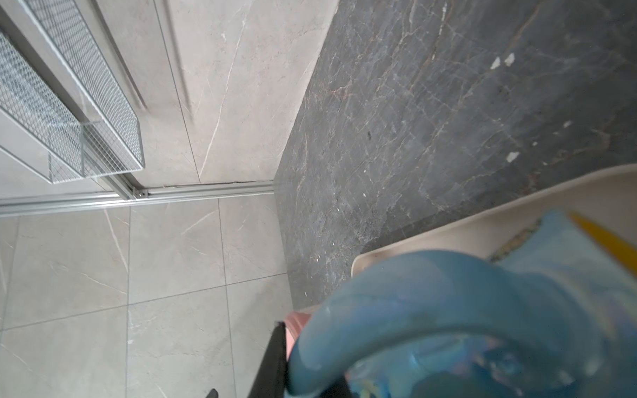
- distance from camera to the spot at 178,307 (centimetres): 62.5
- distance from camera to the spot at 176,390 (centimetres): 56.8
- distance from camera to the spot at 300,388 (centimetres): 6.5
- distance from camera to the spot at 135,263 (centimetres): 62.4
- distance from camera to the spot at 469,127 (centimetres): 16.7
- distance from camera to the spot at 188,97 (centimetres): 42.4
